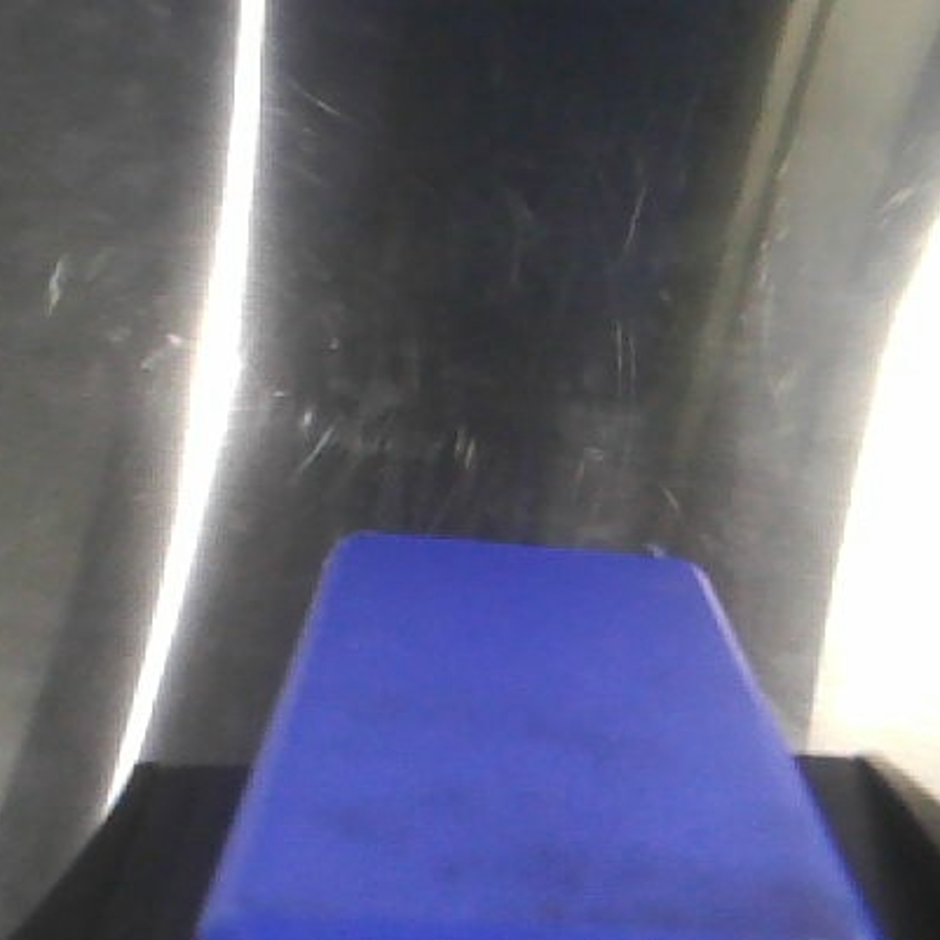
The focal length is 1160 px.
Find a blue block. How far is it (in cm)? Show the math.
Position in the image: (533, 884)
Endpoints: (235, 829), (823, 829)
Size in pixels = 823 − 235 = 588 px
Physical size ≈ 3.9 cm
Depth = focal length × physical size ÷ size in pixels = 1160 × 3.9 ÷ 588 = 7.7 cm
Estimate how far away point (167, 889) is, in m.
0.087
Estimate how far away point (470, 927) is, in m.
0.067
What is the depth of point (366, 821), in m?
0.076
